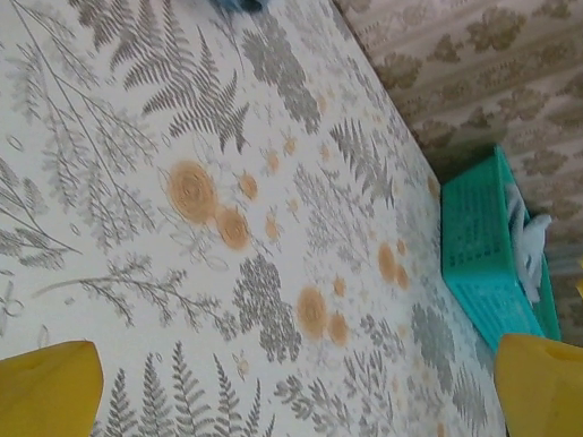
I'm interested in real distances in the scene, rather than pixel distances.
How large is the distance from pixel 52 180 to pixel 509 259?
1.801ft

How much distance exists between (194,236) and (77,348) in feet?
0.615

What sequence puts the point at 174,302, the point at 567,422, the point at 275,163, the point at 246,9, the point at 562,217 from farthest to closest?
the point at 562,217 → the point at 275,163 → the point at 246,9 → the point at 174,302 → the point at 567,422

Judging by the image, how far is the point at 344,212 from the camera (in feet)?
1.466

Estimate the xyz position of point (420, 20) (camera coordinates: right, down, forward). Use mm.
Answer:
(169, -258, 564)

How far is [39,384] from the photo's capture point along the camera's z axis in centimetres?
7.4

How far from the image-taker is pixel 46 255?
0.197 meters

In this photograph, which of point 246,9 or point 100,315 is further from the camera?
point 246,9

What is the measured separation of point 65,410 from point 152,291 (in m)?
0.162

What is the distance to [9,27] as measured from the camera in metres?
0.202

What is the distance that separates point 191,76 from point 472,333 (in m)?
0.630

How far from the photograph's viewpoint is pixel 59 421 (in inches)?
3.13

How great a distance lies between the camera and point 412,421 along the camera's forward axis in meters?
0.472

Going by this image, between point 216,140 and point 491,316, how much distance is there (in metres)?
0.558

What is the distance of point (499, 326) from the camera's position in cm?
69.7

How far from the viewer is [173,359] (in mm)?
242

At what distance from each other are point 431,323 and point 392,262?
0.127 meters

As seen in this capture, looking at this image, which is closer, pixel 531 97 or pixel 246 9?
pixel 246 9

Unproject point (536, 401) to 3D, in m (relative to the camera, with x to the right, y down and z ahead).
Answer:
(0.043, 0.032, 0.079)

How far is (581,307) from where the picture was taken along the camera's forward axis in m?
0.863

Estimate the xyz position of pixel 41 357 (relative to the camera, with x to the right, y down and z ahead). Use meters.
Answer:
(-0.048, 0.026, 0.084)

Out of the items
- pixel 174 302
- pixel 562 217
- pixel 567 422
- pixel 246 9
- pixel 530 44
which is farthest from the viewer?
pixel 562 217

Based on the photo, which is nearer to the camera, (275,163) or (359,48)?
(275,163)
